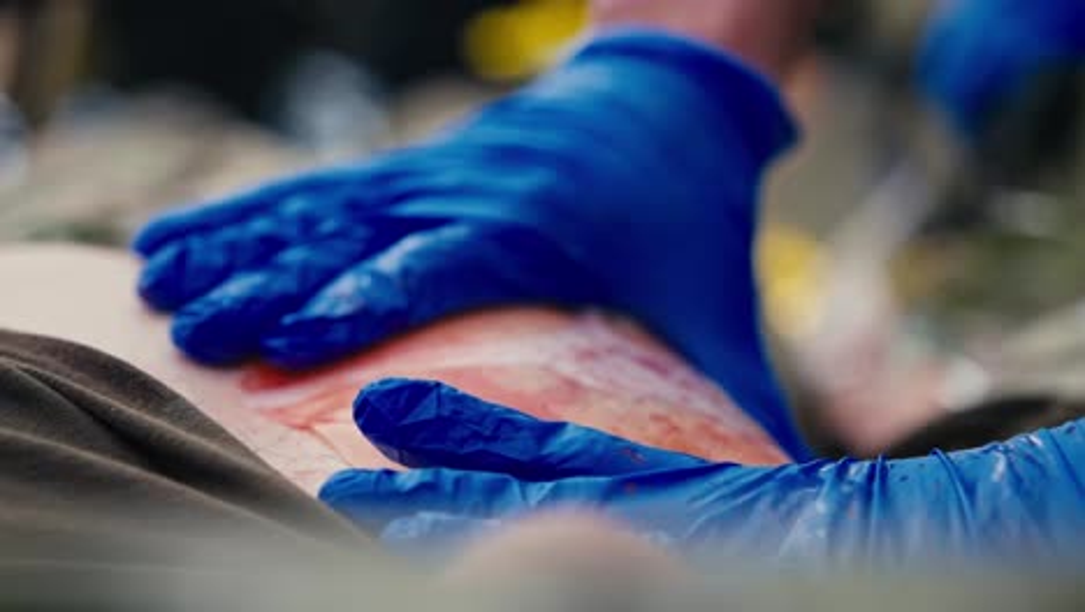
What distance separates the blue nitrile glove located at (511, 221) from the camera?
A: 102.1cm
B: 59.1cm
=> B
